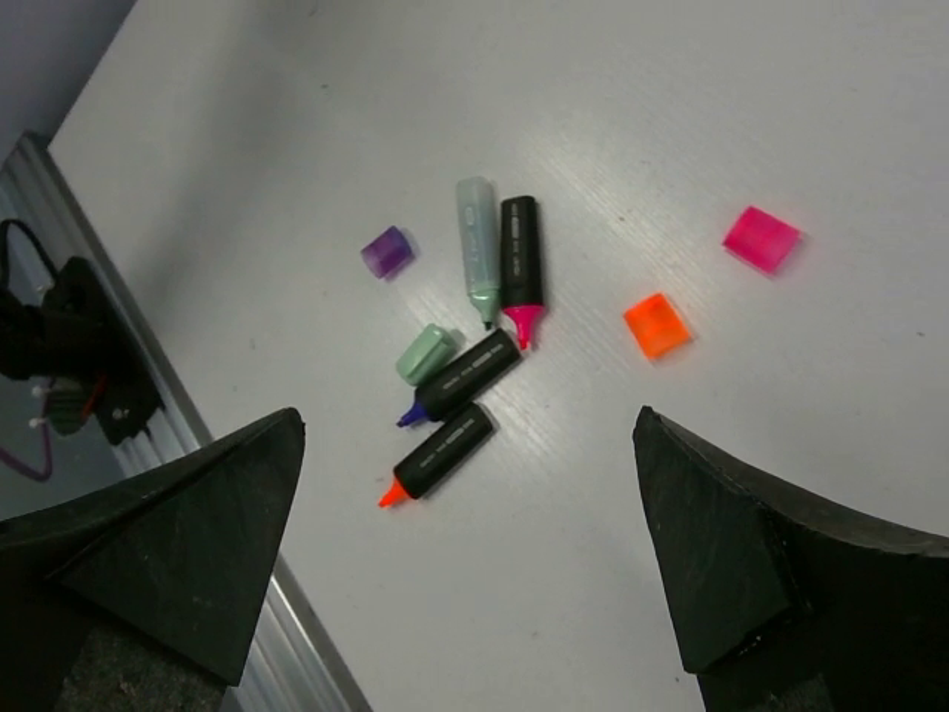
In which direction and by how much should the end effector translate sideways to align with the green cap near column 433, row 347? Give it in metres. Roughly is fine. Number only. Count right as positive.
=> -0.03
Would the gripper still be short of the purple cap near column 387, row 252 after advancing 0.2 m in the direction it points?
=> yes
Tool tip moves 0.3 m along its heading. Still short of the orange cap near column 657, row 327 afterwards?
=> no
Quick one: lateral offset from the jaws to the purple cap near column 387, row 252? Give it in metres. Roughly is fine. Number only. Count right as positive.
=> -0.07
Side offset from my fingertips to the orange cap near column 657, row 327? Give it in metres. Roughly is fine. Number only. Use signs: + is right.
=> 0.10
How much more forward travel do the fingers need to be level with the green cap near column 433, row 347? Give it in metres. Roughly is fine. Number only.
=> 0.17
